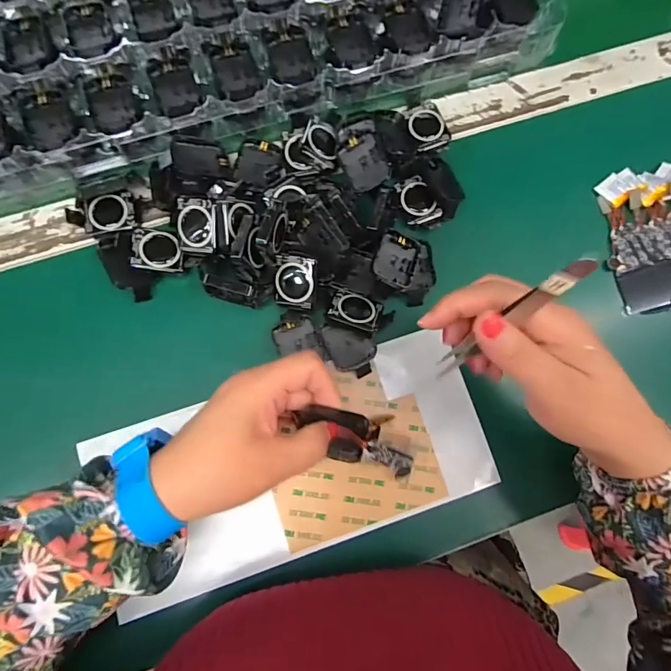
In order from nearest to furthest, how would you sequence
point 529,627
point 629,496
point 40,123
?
point 629,496, point 529,627, point 40,123

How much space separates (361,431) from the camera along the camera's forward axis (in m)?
0.253

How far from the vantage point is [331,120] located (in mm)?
337

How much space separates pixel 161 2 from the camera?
34.2 centimetres

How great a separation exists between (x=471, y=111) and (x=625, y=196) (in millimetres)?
143

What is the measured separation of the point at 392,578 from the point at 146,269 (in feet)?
0.908

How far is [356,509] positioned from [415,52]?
13.94 inches

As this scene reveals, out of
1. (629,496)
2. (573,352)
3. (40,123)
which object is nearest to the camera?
(573,352)

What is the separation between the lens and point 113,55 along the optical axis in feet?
1.084

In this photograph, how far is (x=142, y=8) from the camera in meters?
0.341

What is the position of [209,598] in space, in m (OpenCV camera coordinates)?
(-0.087, 0.184, 0.291)

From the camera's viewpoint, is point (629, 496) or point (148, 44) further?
point (148, 44)

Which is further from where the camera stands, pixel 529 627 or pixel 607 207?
pixel 607 207

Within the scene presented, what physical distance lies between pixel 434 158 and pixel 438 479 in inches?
9.87

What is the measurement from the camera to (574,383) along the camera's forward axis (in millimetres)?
201

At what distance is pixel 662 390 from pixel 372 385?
0.289 m

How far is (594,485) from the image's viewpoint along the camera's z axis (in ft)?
0.818

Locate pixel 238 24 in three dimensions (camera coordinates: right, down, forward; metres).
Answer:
(-0.074, -0.240, 0.341)

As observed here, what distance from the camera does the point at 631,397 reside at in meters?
0.212

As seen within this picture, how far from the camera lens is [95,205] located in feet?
1.084

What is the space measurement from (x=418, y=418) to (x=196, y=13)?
0.356 metres

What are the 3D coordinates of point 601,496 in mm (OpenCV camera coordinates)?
(159, 96, 246)

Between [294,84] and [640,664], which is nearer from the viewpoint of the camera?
[640,664]
